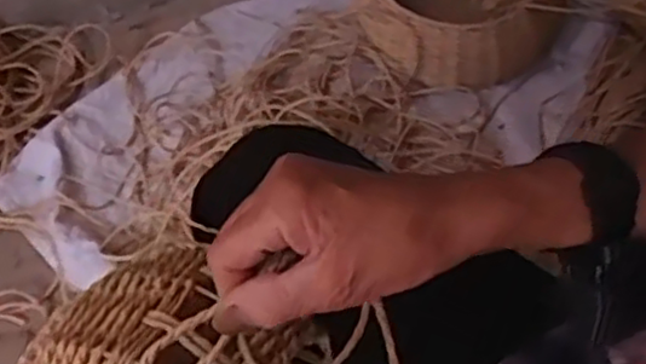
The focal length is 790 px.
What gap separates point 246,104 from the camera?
1.145 m

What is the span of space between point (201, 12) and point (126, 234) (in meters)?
0.480

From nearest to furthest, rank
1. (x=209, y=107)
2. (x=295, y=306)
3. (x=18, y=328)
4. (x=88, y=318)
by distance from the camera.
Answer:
(x=295, y=306), (x=88, y=318), (x=18, y=328), (x=209, y=107)

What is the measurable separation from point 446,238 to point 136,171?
0.850 meters

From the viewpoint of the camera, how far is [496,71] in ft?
3.923

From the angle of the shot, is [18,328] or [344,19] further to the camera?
[344,19]

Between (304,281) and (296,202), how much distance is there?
34 mm

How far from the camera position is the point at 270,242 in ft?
1.149

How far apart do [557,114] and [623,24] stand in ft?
0.562

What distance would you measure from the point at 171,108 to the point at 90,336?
780 millimetres

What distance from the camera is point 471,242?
14.03 inches

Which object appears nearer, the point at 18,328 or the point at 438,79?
the point at 18,328

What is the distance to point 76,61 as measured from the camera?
1279mm

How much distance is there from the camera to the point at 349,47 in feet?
3.924

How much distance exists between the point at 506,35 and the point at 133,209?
23.07 inches

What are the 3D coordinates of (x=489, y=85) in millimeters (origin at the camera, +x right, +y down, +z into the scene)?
(259, -151, 1213)

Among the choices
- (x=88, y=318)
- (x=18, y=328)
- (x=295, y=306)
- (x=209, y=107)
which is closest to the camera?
(x=295, y=306)

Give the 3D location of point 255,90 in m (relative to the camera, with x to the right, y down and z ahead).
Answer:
(-0.097, -0.134, 1.140)

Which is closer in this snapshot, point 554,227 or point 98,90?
point 554,227

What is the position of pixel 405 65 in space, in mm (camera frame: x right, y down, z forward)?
(124, -174, 1169)

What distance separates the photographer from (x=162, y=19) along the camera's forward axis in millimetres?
1349

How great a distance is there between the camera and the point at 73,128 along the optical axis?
1154mm

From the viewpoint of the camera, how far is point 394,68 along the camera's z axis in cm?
118.3
